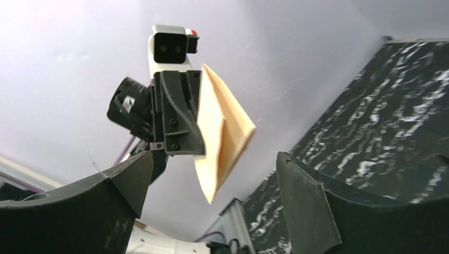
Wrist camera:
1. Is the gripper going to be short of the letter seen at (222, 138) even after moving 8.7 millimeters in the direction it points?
yep
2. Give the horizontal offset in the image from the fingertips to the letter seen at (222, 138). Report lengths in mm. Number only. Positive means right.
+6
